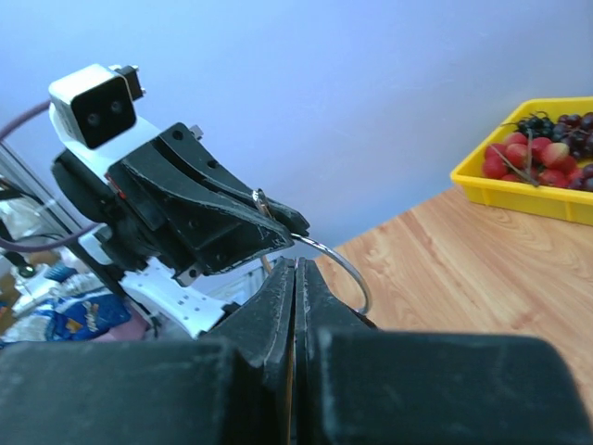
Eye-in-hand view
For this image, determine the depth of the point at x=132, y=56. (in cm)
I'd estimate 63.1 cm.

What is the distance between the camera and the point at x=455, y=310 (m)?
0.532 m or so.

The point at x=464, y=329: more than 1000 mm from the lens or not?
no

